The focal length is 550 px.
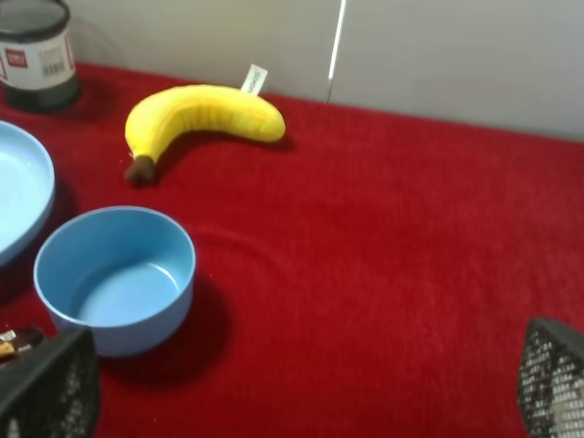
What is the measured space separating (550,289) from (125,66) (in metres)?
0.545

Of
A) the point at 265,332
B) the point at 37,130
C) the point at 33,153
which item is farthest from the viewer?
the point at 37,130

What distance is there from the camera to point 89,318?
1.420 feet

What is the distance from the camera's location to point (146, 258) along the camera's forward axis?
47.1 cm

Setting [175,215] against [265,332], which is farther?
[175,215]

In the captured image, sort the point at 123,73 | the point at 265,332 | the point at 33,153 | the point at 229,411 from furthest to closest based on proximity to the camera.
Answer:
the point at 123,73 → the point at 33,153 → the point at 265,332 → the point at 229,411

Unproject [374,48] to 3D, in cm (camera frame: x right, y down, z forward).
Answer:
(9.2, -19.6, 63.9)

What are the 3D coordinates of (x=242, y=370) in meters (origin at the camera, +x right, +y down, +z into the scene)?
(-0.039, 0.113, 0.420)

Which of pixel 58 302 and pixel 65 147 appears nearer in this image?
pixel 58 302

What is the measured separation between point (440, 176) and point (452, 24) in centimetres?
16.6

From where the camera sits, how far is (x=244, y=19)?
2.084 feet

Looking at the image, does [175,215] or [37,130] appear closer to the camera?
[175,215]

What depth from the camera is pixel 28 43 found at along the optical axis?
0.552 metres

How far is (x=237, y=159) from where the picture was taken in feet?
1.934

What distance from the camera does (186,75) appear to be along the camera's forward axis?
0.694 m

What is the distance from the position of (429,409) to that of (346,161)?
28.2 cm

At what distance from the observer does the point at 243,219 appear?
1.733 ft

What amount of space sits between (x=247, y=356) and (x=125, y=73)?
411 mm

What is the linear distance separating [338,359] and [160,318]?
5.63 inches

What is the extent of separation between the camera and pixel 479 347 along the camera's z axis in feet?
1.500

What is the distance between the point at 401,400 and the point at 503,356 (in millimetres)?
100

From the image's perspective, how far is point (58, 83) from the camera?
59.9 centimetres

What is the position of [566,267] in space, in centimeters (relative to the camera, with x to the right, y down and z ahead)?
(25.7, 4.5, 53.0)
